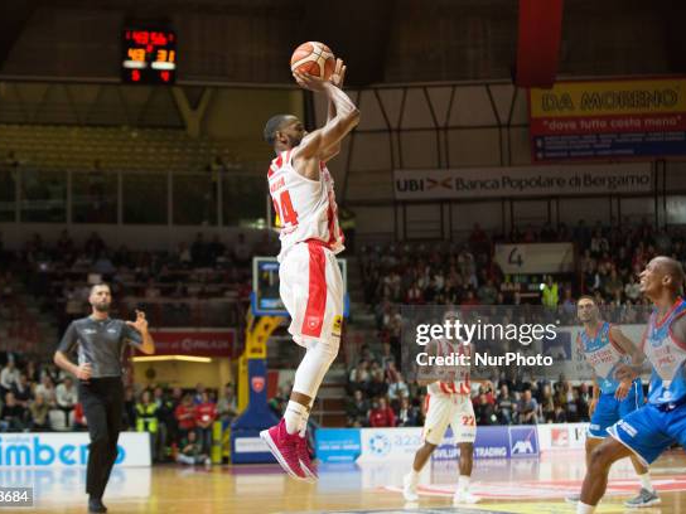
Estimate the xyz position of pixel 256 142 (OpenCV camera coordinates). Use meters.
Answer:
(-3.01, -3.97, 39.57)

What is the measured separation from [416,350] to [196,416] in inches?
239

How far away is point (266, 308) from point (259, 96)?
65.2 feet

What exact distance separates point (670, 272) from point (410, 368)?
61.5ft

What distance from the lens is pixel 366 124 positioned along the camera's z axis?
35134 mm

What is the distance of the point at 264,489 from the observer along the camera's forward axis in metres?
15.8

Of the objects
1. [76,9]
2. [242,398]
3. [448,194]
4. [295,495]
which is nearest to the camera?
[295,495]

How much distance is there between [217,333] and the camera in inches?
1248

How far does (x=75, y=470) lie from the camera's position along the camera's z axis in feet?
65.9

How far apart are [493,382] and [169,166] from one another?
60.3 feet

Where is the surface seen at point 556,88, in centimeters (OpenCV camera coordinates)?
(609, -480, 3250)

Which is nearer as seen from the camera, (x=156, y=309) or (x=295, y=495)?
(x=295, y=495)

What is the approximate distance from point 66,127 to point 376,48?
1336 cm

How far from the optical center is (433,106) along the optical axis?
35029 mm

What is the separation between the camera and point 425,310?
99.8ft

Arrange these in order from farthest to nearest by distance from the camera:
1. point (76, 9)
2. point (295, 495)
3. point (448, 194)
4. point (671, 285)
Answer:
point (448, 194)
point (76, 9)
point (295, 495)
point (671, 285)

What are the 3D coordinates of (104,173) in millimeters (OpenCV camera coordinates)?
(-7703, -2703, 36612)

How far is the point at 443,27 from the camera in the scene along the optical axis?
3140cm

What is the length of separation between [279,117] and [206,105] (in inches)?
1295

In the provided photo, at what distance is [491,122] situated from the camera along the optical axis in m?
35.3

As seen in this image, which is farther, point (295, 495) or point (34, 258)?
point (34, 258)

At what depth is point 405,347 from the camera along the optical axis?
28095mm

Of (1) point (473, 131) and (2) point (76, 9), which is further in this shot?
(1) point (473, 131)
